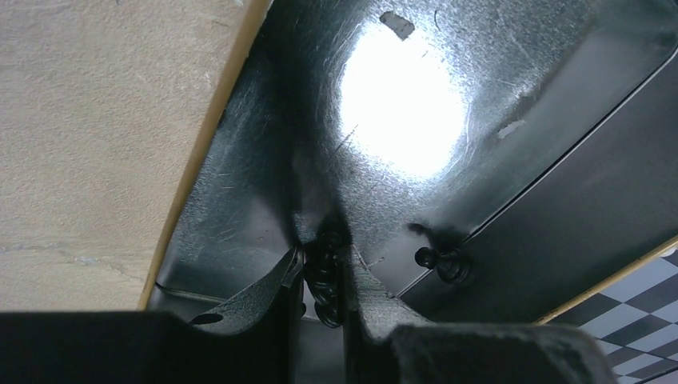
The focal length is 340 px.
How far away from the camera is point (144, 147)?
110 millimetres

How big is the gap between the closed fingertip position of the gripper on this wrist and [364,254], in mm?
18

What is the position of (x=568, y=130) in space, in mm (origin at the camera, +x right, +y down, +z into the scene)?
(78, -23, 119)

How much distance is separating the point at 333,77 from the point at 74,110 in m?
0.076

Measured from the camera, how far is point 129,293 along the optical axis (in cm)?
15.8

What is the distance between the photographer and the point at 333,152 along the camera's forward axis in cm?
11.7

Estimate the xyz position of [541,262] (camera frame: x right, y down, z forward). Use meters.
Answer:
(0.070, 0.024, 0.121)

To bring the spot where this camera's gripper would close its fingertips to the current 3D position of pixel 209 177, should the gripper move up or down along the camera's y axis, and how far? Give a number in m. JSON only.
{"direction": "up", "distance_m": 0.031}

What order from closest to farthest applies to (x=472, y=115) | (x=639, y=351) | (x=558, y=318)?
(x=472, y=115), (x=558, y=318), (x=639, y=351)

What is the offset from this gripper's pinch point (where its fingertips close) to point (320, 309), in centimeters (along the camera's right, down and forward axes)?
(-0.3, 2.6, 0.5)

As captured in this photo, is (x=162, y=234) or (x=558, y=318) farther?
(x=558, y=318)

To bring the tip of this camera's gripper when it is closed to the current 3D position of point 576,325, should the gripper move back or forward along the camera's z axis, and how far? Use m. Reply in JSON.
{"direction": "forward", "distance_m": 0.050}

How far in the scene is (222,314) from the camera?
0.243ft

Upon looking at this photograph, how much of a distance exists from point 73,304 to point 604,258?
0.709 ft

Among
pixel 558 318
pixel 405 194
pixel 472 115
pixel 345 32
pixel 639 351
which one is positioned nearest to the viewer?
pixel 345 32

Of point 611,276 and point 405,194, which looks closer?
point 611,276

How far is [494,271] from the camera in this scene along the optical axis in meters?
0.138

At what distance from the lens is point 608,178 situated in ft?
0.363

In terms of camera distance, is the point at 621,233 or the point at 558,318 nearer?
the point at 621,233

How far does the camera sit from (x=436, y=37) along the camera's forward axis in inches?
3.73

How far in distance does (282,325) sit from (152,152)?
75mm

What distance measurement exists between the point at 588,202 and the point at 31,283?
0.222 metres

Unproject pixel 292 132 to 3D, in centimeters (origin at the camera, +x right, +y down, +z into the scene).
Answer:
(-1.7, -2.0, 11.0)

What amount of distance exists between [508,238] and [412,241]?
3.9 centimetres

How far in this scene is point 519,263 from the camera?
0.422ft

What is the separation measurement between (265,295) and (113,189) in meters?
0.073

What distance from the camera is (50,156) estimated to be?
0.355ft
